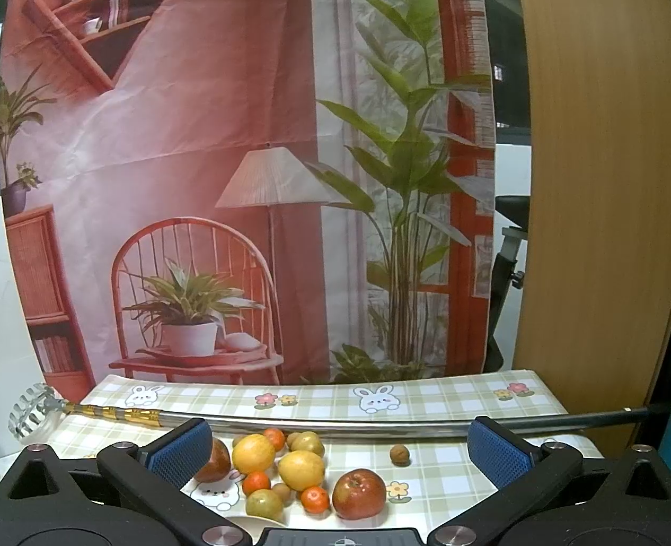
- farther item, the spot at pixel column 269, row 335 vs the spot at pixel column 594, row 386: the spot at pixel column 269, row 335
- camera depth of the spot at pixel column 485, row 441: 107 mm
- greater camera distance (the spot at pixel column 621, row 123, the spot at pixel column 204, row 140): the spot at pixel column 204, row 140
